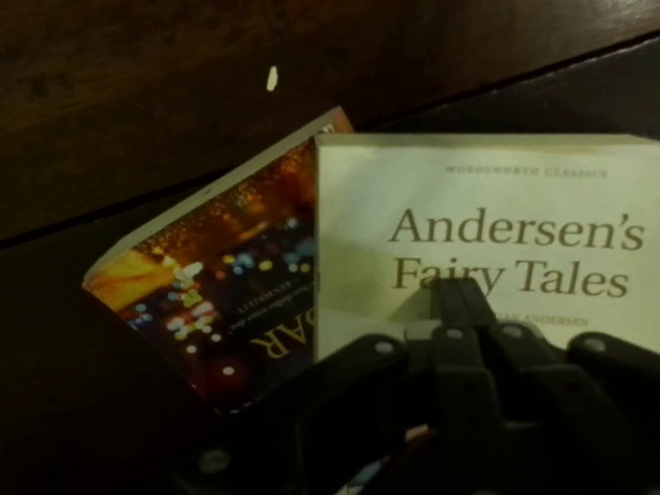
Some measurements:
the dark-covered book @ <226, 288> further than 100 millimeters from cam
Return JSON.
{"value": true}

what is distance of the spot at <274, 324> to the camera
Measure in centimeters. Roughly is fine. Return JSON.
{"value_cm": 20}

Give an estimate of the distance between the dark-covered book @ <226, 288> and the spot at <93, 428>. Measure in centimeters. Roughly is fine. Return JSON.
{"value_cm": 12}

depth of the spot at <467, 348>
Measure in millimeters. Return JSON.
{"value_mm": 118}

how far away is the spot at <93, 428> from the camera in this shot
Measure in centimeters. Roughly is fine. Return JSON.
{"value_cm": 26}

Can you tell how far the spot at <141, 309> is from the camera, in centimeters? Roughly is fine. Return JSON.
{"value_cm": 20}

